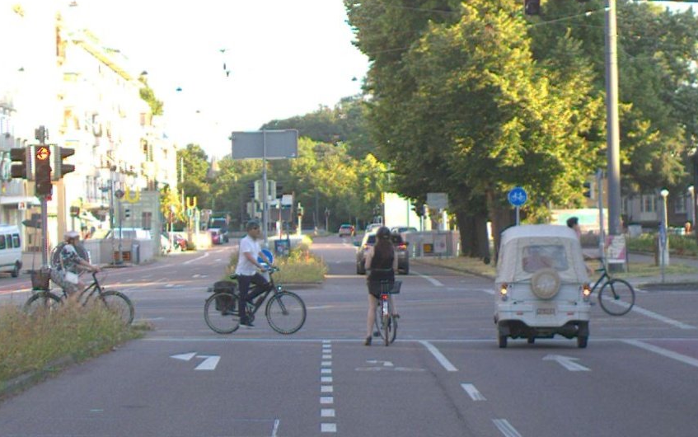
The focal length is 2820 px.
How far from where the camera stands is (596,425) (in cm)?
2321

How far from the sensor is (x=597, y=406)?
2589 centimetres

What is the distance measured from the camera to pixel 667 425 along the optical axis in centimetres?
2331

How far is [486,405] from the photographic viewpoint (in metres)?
26.1

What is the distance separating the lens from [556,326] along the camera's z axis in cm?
4063

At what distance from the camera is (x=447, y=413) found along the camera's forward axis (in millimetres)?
24756

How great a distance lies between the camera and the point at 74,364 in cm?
3109
